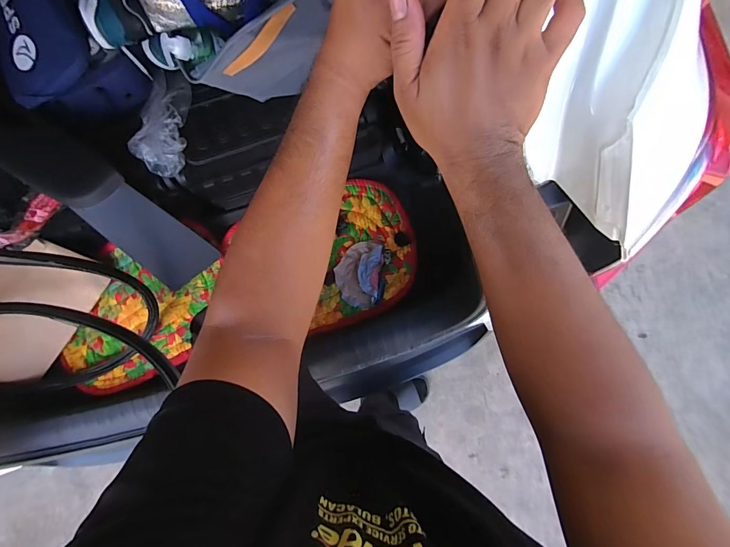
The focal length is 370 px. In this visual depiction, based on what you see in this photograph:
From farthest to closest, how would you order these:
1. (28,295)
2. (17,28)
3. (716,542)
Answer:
(28,295) → (17,28) → (716,542)

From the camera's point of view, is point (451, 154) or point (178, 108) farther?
point (178, 108)

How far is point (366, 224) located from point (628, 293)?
1.250 metres

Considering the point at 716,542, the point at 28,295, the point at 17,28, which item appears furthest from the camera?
the point at 28,295

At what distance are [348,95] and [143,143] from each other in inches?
27.41

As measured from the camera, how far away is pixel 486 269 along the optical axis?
29.2 centimetres

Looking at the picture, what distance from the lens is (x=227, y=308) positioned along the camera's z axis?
0.305m

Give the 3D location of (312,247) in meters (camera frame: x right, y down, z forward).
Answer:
(-0.046, -0.023, 0.324)

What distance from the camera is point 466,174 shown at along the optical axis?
0.277m

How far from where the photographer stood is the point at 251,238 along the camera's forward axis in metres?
0.301

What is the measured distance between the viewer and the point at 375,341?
2.735 feet

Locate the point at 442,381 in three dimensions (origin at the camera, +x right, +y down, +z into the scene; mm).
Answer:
(317, 440, 1513)

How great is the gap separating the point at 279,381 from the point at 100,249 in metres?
0.952

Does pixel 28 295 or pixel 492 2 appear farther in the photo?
pixel 28 295

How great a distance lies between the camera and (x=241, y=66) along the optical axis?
0.684 metres

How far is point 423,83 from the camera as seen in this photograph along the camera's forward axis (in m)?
0.256

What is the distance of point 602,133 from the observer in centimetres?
29.6

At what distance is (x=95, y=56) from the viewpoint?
753mm

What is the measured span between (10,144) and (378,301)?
857mm

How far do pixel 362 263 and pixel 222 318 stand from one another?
610mm

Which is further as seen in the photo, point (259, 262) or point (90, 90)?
point (90, 90)

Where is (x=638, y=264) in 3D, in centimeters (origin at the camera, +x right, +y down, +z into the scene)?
(111.4, -3.8, 151.0)

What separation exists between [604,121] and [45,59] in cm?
99.6
